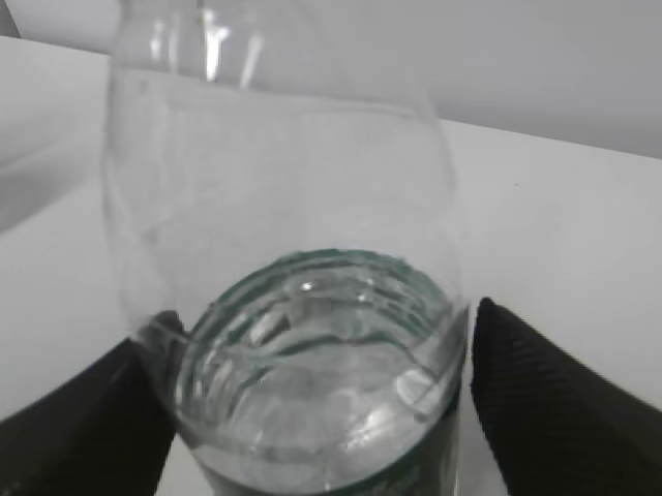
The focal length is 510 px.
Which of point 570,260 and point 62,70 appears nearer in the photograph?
point 570,260

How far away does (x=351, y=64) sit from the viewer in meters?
0.378

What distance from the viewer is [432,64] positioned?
34.6cm

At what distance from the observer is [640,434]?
0.069 meters

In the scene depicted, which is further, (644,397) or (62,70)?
(62,70)

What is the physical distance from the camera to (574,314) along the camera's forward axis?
0.201 m

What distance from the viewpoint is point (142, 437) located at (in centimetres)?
9.6

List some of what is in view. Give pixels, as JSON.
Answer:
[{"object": "bottle", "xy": [310, 342]}]

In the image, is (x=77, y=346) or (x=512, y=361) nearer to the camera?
(x=512, y=361)

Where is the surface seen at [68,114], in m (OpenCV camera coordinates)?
(-0.218, -0.095, 0.422)

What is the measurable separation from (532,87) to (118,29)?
0.406m

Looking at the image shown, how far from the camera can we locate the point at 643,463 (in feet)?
0.203

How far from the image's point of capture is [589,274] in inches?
8.51

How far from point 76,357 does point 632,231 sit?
25.3cm

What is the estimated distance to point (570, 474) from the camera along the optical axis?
0.253 ft

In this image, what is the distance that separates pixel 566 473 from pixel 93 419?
0.237 ft

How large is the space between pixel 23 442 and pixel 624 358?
187mm

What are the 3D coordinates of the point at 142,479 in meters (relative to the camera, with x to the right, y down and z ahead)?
(-0.036, 0.047, 0.096)
